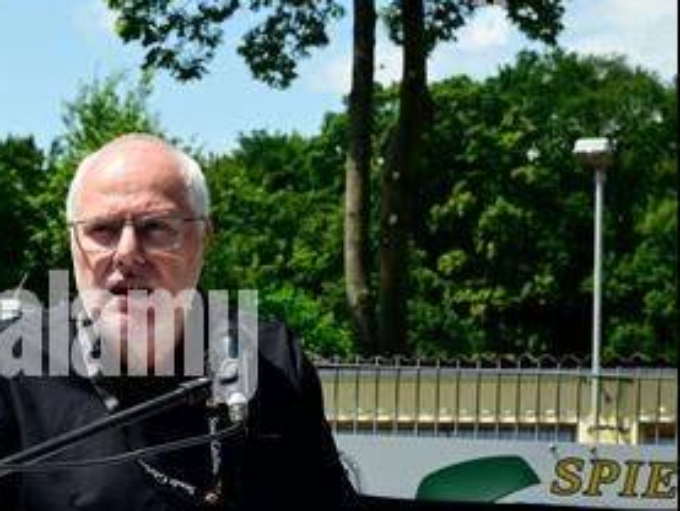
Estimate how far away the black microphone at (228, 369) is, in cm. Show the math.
Edges: (228, 327), (233, 424)
Physical size parallel to the image plane ≈ 12.1 cm
Size in pixels = √((233 − 228)² + (424 − 327)²) = 97 px
Focal length ≈ 1790 px
Distance from the camera = focal length × physical size ÷ size in pixels = 1790 × 12.1 ÷ 97 = 223.3 cm
